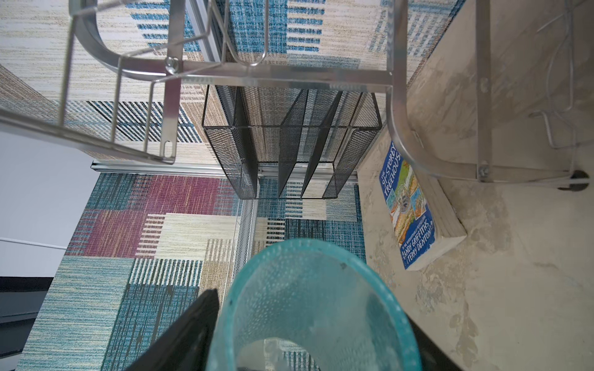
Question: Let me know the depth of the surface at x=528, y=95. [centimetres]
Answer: About 20.5 cm.

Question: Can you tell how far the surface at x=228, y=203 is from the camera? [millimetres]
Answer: About 741 mm from the camera.

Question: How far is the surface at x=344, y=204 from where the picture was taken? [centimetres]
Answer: Looks like 75.8 cm.

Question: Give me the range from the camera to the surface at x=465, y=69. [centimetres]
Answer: About 28.1 cm from the camera.

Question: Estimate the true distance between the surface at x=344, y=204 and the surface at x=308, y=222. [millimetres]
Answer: I'd say 147 mm.

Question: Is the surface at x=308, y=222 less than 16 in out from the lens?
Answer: No.

